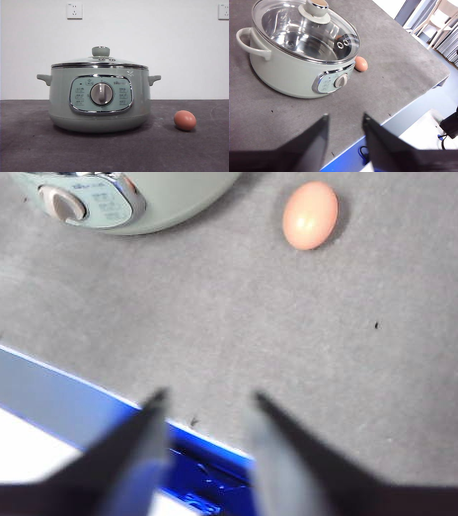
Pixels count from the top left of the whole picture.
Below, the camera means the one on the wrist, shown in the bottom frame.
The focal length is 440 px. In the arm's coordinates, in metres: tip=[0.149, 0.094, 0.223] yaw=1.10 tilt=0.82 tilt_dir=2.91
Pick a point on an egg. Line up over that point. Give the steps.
Egg: pixel (310, 214)
Spot straight below the gripper: (279, 466)
Error right in the image ≈ 0.039 m
Error up in the image ≈ 0.187 m
Image right, in the arm's axes = (cos(yaw), sin(yaw)) = (cos(1.10), sin(1.10)) = (0.454, 0.891)
Image up, in the arm's axes = (-sin(yaw), cos(yaw)) = (-0.891, 0.454)
Move = error right × image right + error up × image up = 0.039 × (0.454, 0.891) + 0.187 × (-0.891, 0.454) = (-0.149, 0.120) m
Goal = tip + move = (0.149, 0.094) + (-0.149, 0.120) = (0.000, 0.214) m
Distance to move = √((-0.149)² + 0.120²) = 0.191 m
Lined up before the move (within 0.02 m)? 0.191 ≥ 0.02, so no
